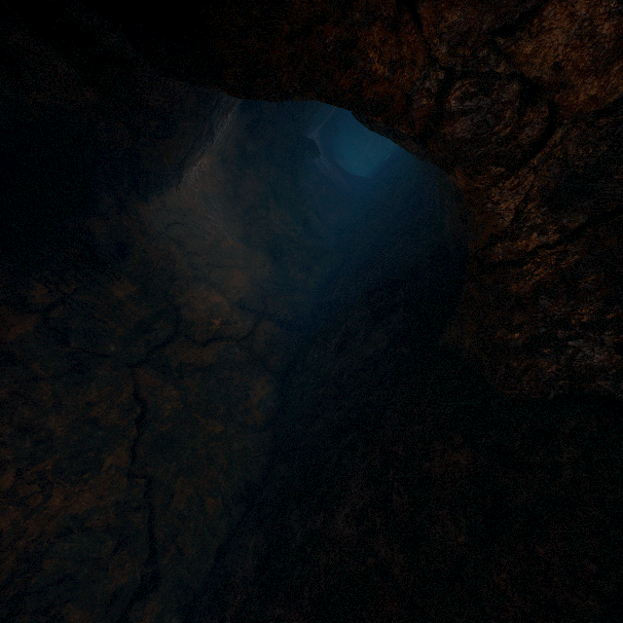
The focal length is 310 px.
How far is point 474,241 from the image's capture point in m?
2.62

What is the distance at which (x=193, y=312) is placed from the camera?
636cm

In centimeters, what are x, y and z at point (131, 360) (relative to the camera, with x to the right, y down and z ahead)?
(-298, 82, 517)

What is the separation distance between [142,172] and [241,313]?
342 centimetres

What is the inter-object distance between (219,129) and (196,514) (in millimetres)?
6993

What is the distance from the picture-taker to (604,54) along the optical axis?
5.97ft

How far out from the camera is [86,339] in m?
4.96

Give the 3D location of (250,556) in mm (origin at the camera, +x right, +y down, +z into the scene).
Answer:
(-702, 2823, 3592)

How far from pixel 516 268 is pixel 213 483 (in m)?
4.58

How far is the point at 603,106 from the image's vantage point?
77.7 inches

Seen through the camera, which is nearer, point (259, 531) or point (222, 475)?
point (259, 531)

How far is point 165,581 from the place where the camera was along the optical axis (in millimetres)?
3883

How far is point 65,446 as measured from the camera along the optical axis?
4199 millimetres

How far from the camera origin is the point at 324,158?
20.0m

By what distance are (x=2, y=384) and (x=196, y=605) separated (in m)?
3.54

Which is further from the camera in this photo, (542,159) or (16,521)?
(16,521)

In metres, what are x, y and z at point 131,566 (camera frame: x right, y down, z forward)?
(-2.25, 3.19, 3.90)

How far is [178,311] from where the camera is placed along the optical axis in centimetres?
620

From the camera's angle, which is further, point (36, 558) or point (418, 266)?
point (418, 266)

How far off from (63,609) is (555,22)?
22.0 ft

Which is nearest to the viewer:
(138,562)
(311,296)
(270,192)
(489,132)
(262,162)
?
(489,132)

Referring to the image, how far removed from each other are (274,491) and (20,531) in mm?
2890

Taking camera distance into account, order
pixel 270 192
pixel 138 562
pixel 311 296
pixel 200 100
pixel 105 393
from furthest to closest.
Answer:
1. pixel 270 192
2. pixel 311 296
3. pixel 200 100
4. pixel 105 393
5. pixel 138 562
